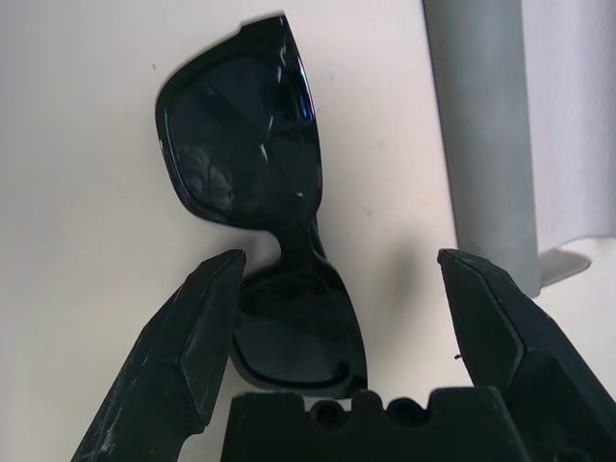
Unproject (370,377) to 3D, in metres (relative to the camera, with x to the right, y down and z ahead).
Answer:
(0.032, 0.070, 0.182)

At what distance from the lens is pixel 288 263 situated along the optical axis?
5.55 inches

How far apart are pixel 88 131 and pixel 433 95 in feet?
0.427

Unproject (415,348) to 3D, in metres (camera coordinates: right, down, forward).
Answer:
(0.055, 0.058, 0.185)

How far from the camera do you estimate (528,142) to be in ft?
0.469

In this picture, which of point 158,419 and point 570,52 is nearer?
point 158,419

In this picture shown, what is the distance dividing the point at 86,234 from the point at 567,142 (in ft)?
0.696

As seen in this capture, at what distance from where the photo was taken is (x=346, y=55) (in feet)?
0.463

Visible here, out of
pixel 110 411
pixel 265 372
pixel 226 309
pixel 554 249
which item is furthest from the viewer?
pixel 554 249

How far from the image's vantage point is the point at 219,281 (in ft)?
0.333

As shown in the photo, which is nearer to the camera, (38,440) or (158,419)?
(158,419)

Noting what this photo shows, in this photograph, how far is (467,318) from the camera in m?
0.103

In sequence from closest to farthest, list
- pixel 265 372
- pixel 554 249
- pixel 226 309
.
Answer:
pixel 226 309 < pixel 265 372 < pixel 554 249

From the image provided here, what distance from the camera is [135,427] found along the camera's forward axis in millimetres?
65

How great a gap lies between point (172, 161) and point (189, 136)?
1.0 cm

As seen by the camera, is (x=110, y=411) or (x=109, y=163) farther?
(x=109, y=163)

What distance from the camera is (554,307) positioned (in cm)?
20.7

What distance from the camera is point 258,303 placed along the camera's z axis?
5.67 inches

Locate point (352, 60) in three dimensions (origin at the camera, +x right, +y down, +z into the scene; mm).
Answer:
(19, -65, 142)

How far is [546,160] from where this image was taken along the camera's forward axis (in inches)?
7.03

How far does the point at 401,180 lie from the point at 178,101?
0.093 metres

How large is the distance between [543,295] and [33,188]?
23.6 cm
